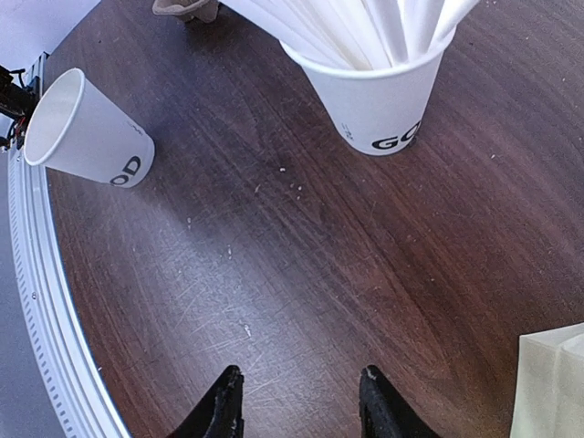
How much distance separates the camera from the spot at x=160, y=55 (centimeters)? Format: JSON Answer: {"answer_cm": 32.7}
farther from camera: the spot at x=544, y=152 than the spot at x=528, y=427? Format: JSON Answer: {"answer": true}
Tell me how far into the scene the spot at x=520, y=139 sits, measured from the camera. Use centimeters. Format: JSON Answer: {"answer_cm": 19.0}
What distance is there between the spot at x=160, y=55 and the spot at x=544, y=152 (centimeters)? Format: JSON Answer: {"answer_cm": 41.8}
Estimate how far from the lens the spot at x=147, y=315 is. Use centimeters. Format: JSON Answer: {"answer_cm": 24.4}
